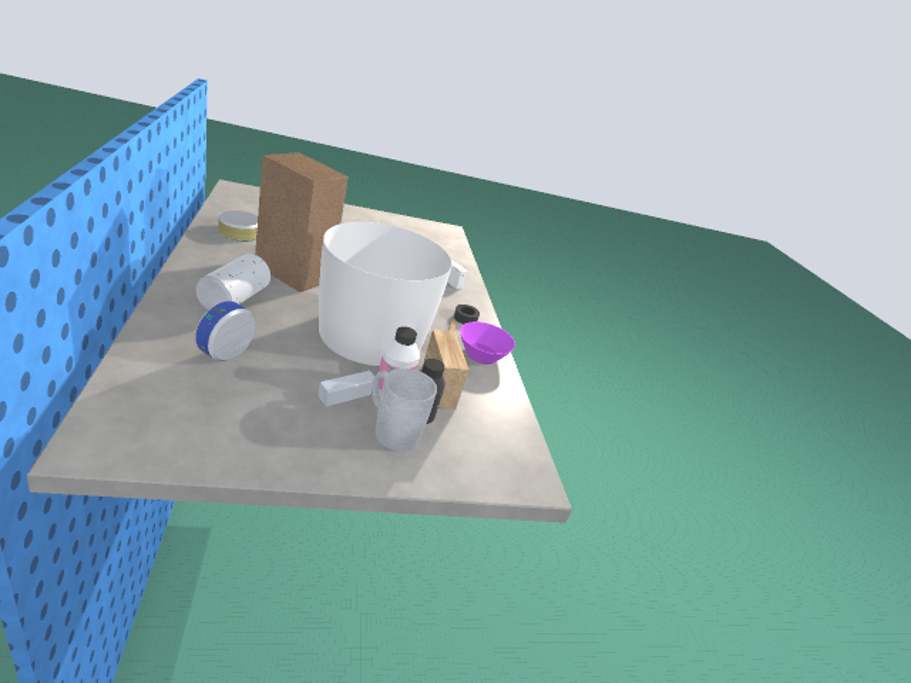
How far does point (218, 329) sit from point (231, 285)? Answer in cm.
14.6
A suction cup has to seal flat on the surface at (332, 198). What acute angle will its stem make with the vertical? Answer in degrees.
90
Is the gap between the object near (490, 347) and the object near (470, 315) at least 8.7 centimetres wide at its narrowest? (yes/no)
no
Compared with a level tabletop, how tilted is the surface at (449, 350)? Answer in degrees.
1
